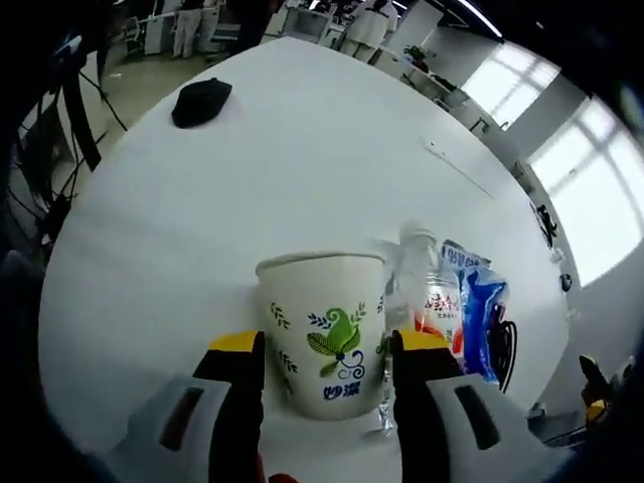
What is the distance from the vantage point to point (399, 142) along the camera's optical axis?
12.56 inches

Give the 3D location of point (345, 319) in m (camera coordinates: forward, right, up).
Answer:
(0.084, 0.007, -0.033)

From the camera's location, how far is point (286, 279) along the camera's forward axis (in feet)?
0.289

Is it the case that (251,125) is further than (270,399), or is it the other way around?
(251,125)

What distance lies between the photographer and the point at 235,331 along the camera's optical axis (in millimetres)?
117

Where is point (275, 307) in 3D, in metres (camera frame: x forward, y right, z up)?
(0.091, -0.024, -0.030)

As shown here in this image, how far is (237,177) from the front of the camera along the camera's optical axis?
0.168 metres

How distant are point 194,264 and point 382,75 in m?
0.839

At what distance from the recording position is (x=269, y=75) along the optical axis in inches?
11.24

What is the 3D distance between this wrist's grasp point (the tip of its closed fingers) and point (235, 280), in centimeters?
6.5

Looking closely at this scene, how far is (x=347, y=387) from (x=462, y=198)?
1.207 feet

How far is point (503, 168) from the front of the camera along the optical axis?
2.698 ft

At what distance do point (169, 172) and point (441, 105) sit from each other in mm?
3223

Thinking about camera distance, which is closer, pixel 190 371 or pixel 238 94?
pixel 190 371

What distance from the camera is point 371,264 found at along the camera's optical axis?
97mm

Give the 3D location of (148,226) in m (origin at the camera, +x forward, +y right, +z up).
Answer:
(0.118, -0.137, 0.010)

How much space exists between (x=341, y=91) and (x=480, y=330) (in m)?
0.450

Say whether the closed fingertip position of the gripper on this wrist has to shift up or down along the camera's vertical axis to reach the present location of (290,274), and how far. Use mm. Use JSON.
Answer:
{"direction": "up", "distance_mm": 36}

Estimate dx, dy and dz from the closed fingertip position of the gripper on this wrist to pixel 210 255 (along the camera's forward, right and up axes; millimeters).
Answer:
(7, -79, 40)

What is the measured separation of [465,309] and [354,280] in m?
0.161

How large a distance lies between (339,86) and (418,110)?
11.38 inches

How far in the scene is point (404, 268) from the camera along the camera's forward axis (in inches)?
6.27

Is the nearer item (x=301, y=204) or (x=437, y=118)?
(x=301, y=204)

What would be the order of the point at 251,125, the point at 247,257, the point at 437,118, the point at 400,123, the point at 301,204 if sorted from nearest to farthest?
the point at 247,257, the point at 301,204, the point at 251,125, the point at 400,123, the point at 437,118

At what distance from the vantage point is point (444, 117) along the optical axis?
64.2cm

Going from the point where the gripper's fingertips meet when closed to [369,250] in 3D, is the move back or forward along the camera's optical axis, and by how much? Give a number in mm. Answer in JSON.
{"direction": "forward", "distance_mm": 62}

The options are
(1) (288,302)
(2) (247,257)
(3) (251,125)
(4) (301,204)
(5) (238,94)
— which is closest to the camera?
(1) (288,302)
